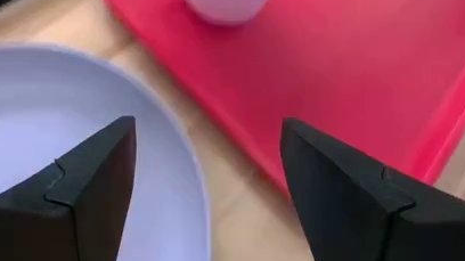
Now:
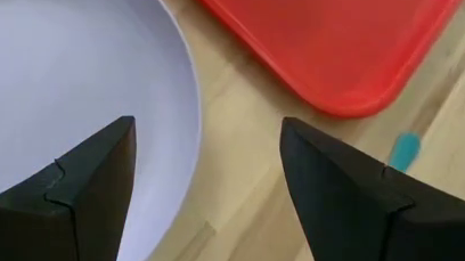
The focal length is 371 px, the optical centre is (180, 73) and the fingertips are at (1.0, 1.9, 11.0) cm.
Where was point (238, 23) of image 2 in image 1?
[244, 133]
